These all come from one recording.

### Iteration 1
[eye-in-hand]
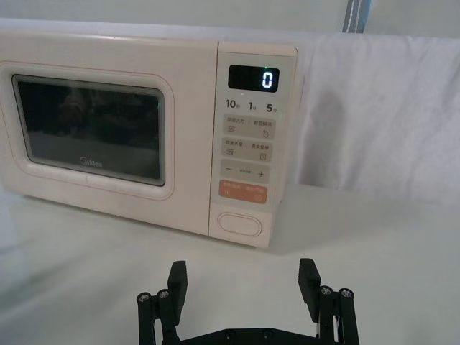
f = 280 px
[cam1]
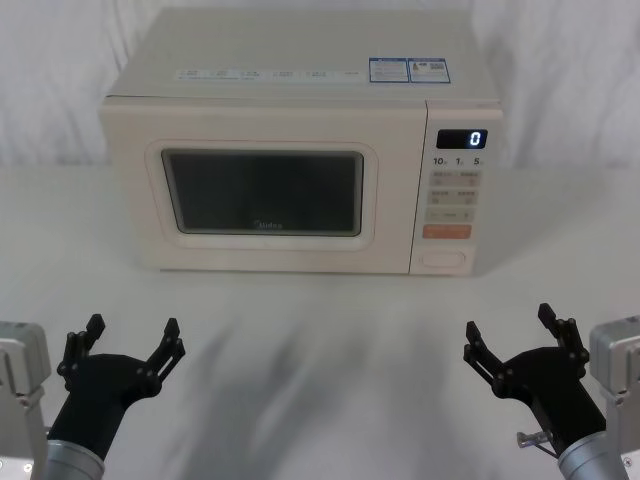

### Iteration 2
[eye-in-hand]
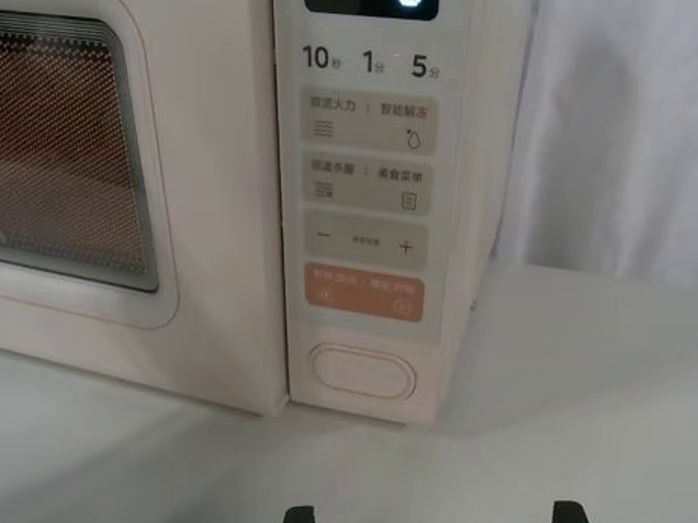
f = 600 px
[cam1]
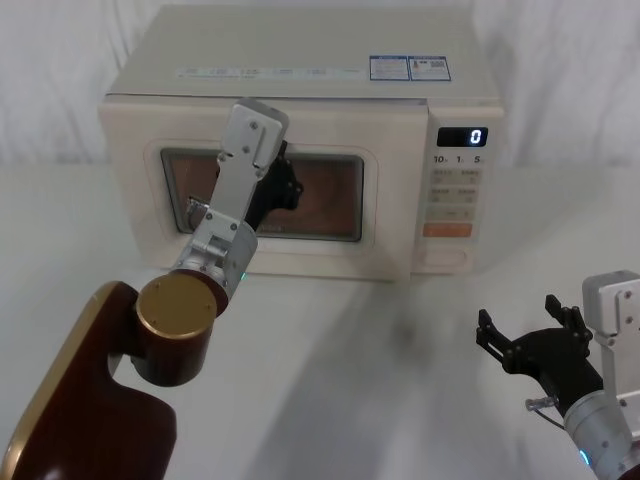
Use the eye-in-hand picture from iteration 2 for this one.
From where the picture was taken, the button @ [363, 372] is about 30.6 cm away.
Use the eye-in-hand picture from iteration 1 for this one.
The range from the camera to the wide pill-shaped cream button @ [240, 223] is 35.7 cm.
